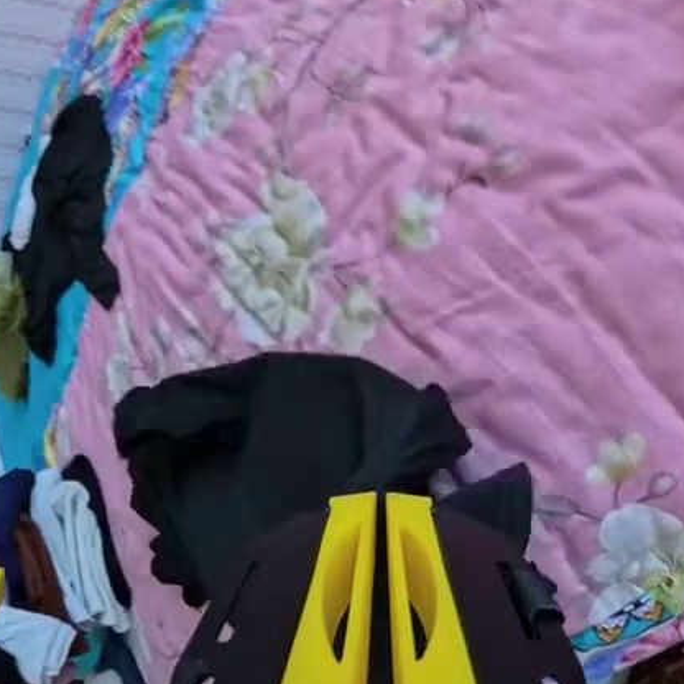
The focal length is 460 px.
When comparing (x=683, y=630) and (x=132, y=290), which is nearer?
(x=683, y=630)

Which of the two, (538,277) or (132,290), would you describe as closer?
(538,277)

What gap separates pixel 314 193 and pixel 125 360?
44.6 centimetres

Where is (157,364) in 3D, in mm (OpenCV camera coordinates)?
(-270, 21, 659)

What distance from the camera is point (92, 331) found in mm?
837

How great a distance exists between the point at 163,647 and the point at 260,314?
57.8 cm

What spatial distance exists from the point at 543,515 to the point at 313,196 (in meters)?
0.359

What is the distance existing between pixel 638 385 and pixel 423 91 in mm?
300

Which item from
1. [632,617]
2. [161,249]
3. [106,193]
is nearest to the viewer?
[632,617]

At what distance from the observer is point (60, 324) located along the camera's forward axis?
3.266 feet

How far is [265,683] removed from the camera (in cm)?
5.8

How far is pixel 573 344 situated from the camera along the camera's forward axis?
0.936 feet

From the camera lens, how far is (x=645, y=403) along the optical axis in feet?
0.823

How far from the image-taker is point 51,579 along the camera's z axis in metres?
0.690

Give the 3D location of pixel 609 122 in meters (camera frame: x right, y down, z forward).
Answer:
(0.174, -0.164, 0.280)

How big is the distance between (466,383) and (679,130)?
236 millimetres

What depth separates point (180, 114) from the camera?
681 millimetres

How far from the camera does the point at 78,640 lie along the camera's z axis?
2.212ft

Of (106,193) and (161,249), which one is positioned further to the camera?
(106,193)

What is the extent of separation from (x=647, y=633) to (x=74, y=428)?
1026 mm

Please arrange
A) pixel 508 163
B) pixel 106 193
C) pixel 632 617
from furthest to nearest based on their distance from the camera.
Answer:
pixel 106 193 > pixel 508 163 > pixel 632 617

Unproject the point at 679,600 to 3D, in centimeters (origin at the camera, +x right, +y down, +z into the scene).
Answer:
(24.2, 16.4, 23.3)

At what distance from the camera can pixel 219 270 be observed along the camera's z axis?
0.562 meters
